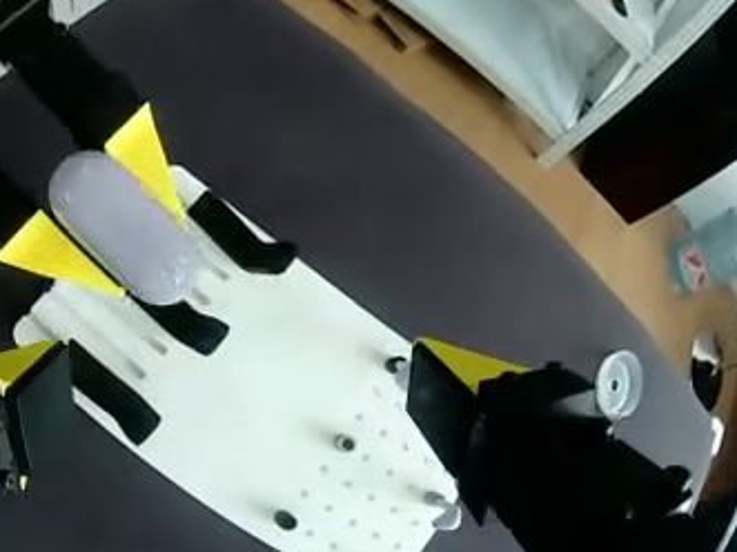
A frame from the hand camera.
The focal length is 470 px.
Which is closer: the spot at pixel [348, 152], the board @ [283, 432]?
The board @ [283, 432] is closer to the camera.

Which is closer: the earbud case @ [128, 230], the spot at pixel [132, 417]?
The earbud case @ [128, 230] is closer to the camera.

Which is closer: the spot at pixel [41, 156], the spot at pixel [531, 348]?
The spot at pixel [41, 156] is closer to the camera.

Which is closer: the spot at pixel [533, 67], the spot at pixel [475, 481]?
The spot at pixel [475, 481] is closer to the camera.

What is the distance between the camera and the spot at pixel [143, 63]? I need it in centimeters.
The camera is 29.7 centimetres from the spot at pixel [143, 63].

